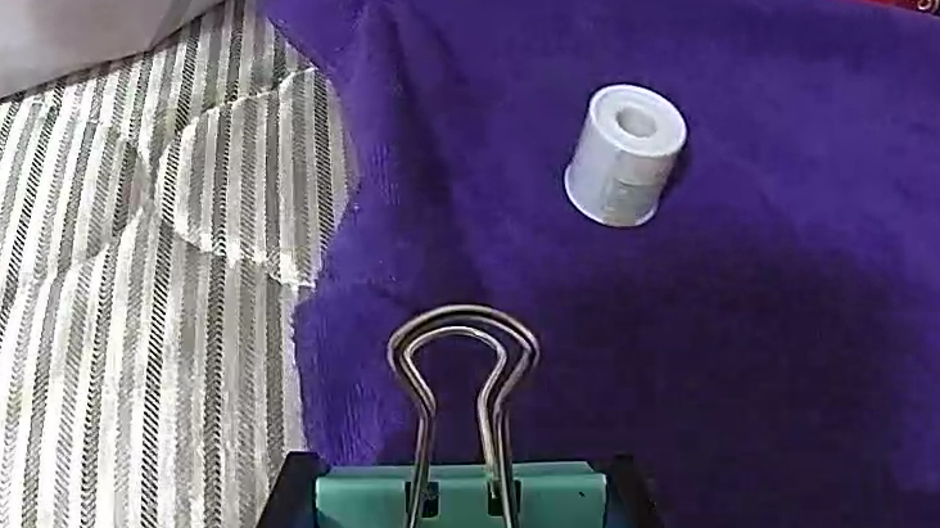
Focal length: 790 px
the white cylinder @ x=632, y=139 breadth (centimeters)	2.7
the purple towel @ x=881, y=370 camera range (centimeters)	21.2
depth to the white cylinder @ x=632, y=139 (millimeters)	212
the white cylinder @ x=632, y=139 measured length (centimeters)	4.1
